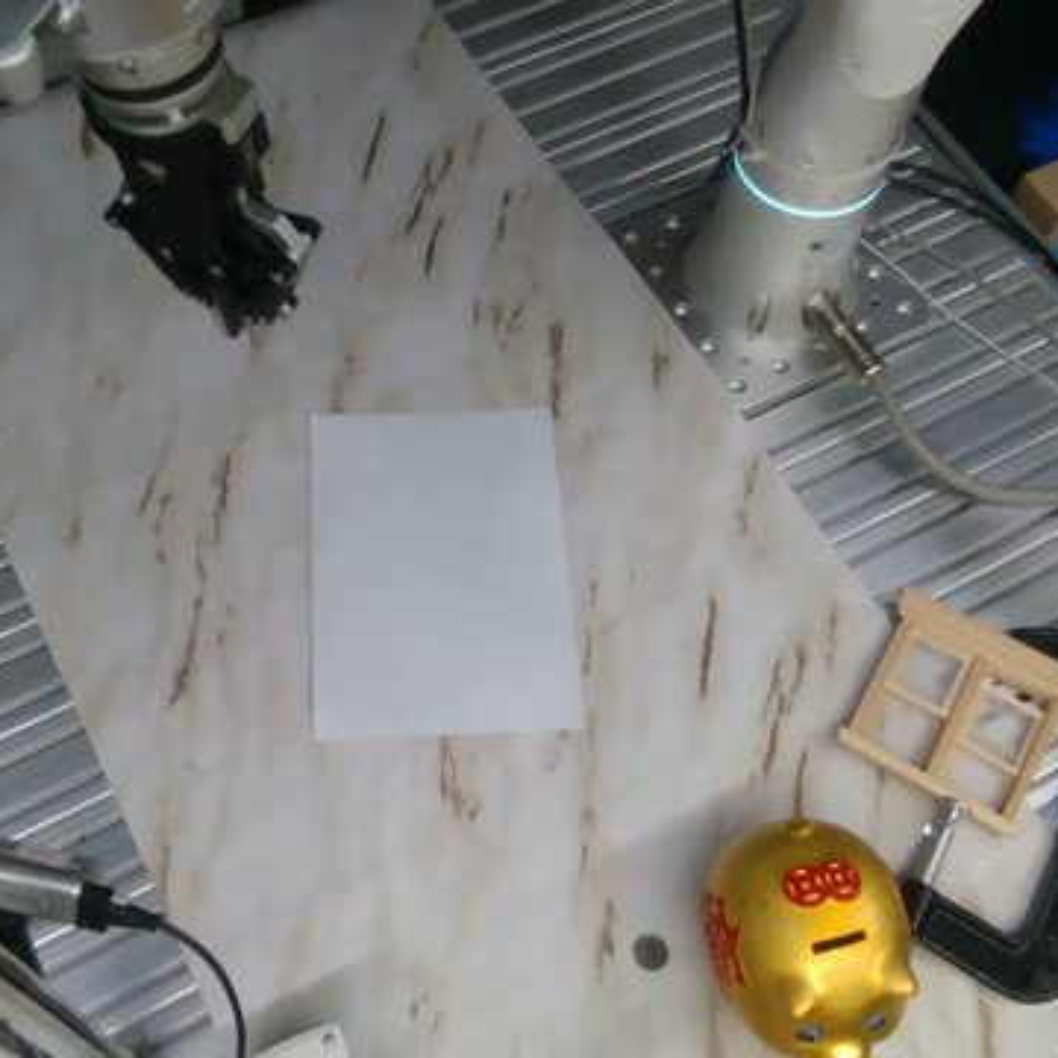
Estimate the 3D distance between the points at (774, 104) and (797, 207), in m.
0.09
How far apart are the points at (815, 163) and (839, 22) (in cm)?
13.5
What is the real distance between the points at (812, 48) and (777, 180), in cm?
12.5
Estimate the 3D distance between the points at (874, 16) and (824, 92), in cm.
9.0
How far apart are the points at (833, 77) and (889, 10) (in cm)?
8.0
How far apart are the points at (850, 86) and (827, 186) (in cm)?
10.2
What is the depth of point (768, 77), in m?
1.01
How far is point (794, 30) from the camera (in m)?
0.97
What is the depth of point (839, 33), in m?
0.92
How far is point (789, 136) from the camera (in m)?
1.02
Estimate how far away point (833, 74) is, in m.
0.96
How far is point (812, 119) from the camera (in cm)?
99.7
